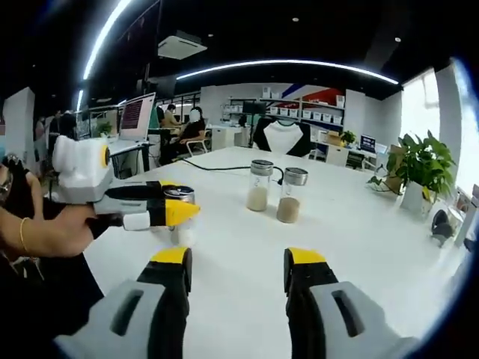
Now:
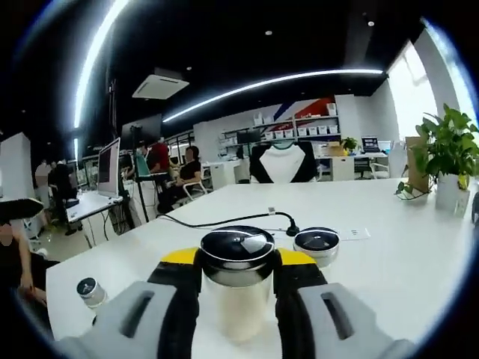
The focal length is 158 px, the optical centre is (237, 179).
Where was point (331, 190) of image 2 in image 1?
[311, 164]
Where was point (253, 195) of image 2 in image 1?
[253, 157]
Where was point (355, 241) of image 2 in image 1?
[314, 191]
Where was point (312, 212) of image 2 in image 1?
hidden
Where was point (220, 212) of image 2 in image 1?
[230, 161]
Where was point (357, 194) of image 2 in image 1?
[329, 171]
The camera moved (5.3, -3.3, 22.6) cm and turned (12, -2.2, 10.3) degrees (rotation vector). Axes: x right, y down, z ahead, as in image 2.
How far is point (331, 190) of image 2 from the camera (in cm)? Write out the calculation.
In image 1: (311, 164)
Lens distortion: too large to triangulate
Estimated depth ~ 53.1 cm
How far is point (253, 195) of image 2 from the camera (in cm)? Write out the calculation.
In image 1: (253, 157)
Lens distortion: small
Corrected for the turn = (253, 157) rotated by (-12, 2.2, -10.3) degrees = (258, 187)
Parallax in y = 187 - 195 = -8 px, too small to triangulate
Estimated depth ~ 65.2 cm
